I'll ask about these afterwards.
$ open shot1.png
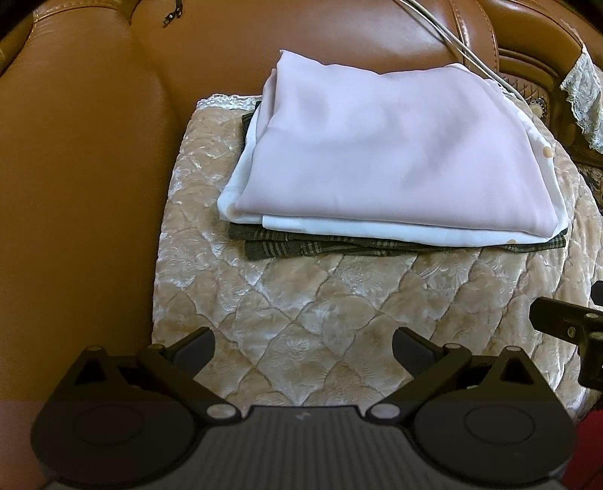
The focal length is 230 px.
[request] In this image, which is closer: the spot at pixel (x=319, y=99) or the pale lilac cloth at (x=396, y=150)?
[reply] The pale lilac cloth at (x=396, y=150), by the look of it.
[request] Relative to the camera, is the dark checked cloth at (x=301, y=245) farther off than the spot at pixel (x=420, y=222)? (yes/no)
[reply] yes
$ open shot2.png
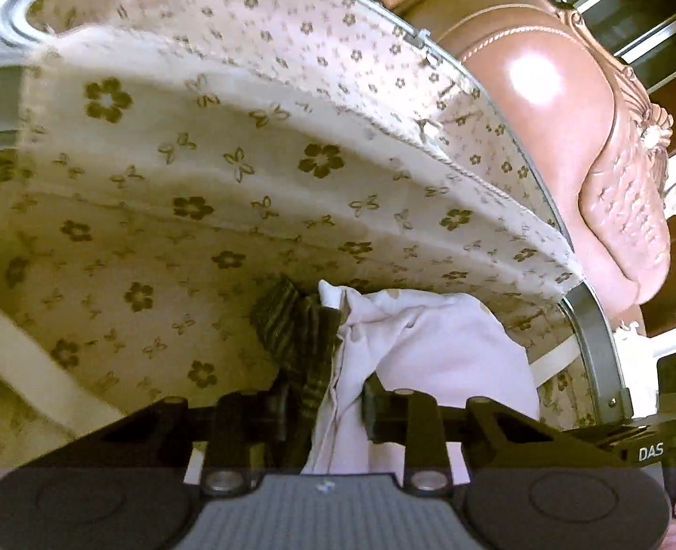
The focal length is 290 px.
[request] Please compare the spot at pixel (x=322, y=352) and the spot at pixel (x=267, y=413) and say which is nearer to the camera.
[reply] The spot at pixel (x=267, y=413), it seems.
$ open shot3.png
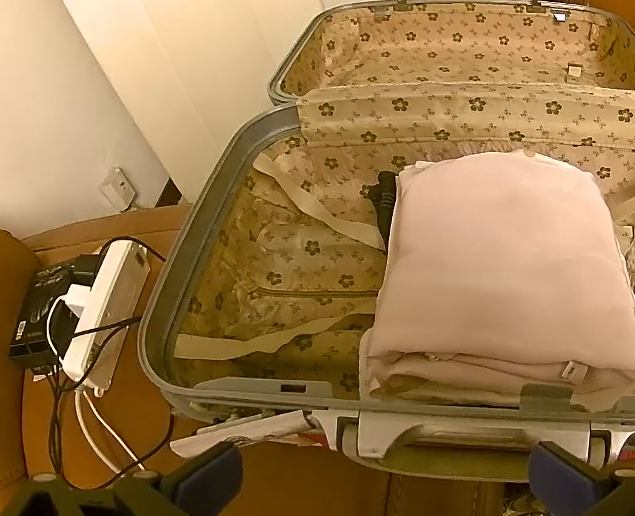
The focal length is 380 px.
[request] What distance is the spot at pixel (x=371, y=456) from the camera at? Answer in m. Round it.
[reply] Roughly 0.22 m.
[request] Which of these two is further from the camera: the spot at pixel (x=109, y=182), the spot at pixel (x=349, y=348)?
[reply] It would be the spot at pixel (x=109, y=182).
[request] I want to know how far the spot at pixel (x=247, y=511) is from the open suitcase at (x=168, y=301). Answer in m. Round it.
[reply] Estimated: 0.22 m.
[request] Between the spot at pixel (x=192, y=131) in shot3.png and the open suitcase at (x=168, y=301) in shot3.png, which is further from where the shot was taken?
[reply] The spot at pixel (x=192, y=131) in shot3.png sits farther back.
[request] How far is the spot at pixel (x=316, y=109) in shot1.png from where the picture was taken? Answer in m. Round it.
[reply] It's 0.17 m away.
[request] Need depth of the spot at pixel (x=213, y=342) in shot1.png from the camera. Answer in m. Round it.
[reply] Maybe 0.12 m.
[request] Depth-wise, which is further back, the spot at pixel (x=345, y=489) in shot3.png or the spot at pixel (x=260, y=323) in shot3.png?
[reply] It would be the spot at pixel (x=260, y=323) in shot3.png.
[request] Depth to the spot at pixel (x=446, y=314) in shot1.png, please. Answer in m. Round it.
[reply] Depth: 0.14 m.
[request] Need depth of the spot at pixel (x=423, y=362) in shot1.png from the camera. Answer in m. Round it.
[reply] Estimated at 0.09 m.
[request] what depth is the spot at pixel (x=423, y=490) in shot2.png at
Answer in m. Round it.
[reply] 0.05 m or so.
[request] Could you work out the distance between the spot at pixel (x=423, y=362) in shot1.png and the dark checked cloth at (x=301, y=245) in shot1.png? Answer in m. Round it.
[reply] Around 0.10 m, point to point.
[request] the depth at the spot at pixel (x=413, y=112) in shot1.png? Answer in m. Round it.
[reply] It's roughly 0.16 m from the lens.
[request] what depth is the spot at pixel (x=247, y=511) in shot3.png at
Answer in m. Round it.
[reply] Maybe 0.36 m.
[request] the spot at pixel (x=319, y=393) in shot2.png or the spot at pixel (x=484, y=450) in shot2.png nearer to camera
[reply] the spot at pixel (x=484, y=450) in shot2.png
